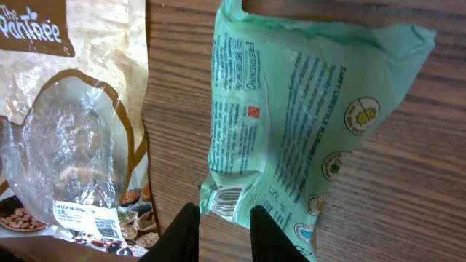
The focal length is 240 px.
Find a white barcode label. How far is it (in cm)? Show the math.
Position in the image: (92, 219)
Edges: (54, 215), (118, 224)
Span in the image = √((118 - 54)² + (224 - 215)²) = 65 px
True span ≈ 5.1 cm
Distance from the camera = focal length × true span / span in the image = 240 × 5.1 / 65 = 18.8 cm
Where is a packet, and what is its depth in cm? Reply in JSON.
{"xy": [73, 46], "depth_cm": 13.9}
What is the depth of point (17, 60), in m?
0.156
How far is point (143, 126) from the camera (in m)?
0.163
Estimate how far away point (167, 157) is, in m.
0.167
